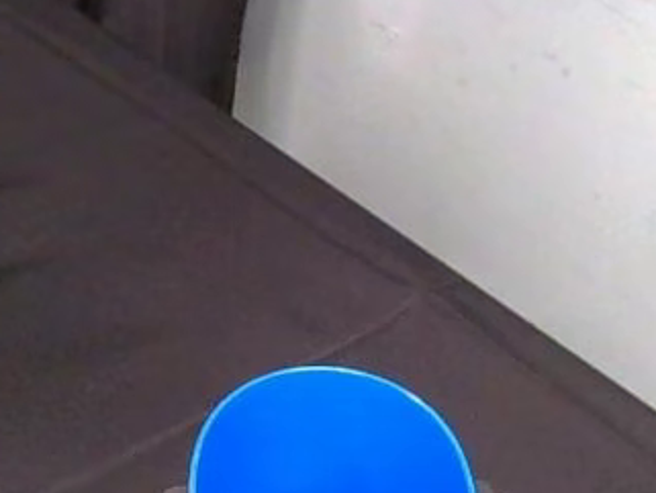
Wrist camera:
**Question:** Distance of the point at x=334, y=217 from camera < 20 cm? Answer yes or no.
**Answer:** no

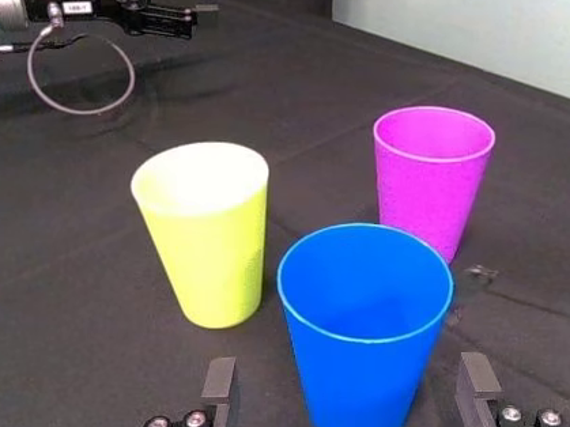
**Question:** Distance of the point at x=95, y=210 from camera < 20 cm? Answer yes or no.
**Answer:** no

